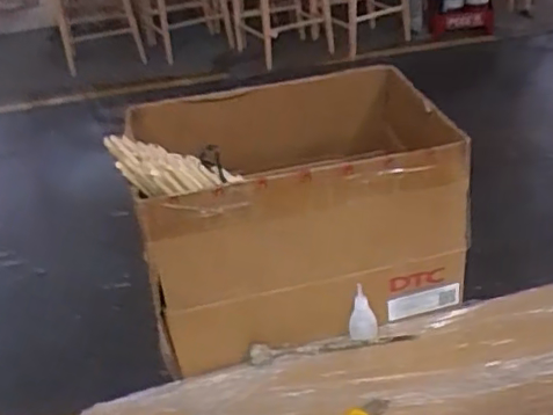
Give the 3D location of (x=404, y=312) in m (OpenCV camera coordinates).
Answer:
(0.168, 0.138, 0.854)

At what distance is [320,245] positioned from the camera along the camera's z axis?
0.767 m

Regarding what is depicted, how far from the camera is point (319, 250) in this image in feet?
2.528

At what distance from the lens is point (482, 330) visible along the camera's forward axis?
2.636 ft

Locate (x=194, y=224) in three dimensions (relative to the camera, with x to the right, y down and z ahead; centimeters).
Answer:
(-9.1, 1.9, 72.8)

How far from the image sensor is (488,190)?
2475 mm

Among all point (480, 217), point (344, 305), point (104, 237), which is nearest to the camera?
point (344, 305)

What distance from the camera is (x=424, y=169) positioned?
2.490 feet

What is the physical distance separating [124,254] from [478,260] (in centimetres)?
128.9

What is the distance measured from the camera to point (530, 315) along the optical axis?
0.819 meters

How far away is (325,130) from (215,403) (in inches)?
19.57

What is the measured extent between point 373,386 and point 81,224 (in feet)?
7.053

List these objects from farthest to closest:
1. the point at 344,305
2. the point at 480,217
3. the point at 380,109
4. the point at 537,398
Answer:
the point at 480,217
the point at 380,109
the point at 344,305
the point at 537,398

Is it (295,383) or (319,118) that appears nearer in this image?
(295,383)

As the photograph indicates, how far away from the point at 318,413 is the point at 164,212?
283 mm

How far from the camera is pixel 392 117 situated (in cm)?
100.1

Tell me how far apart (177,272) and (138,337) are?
4.693 feet

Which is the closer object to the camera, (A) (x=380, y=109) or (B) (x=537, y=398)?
(B) (x=537, y=398)

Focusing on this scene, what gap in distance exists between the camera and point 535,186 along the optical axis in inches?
100.93

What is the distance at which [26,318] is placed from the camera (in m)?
2.260

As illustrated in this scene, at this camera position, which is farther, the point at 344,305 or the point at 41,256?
the point at 41,256

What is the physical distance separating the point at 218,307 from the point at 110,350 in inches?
55.04

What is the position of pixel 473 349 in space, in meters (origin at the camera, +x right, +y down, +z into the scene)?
(0.239, 0.172, 0.784)
